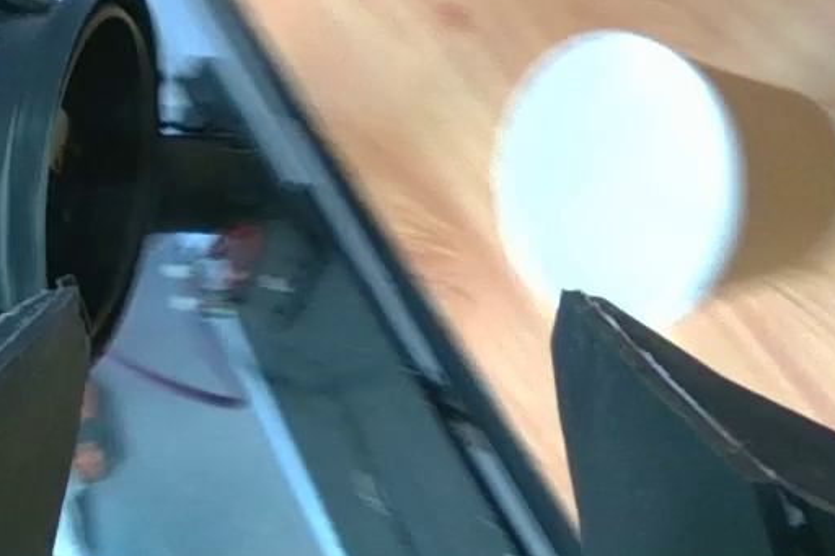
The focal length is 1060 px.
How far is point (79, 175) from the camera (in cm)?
22.5
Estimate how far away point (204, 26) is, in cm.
74.0
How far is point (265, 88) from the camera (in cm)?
67.4
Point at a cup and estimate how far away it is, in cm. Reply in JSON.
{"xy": [684, 181], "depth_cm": 29.3}
